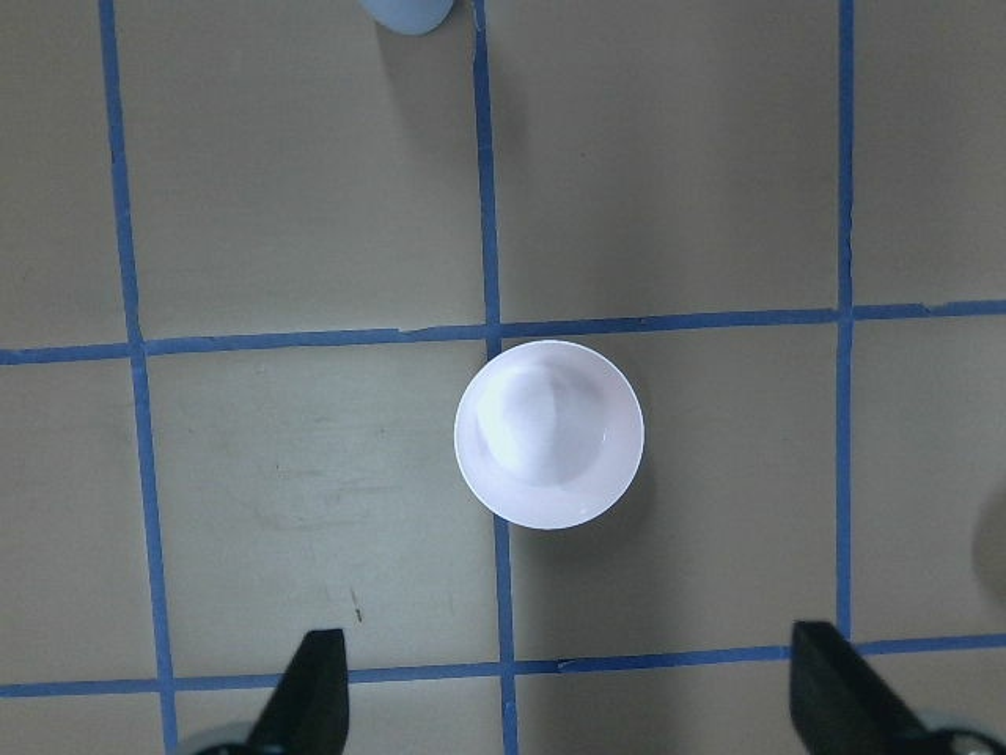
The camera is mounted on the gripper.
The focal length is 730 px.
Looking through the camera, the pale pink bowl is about 500 mm away.
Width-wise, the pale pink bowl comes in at 124 mm.
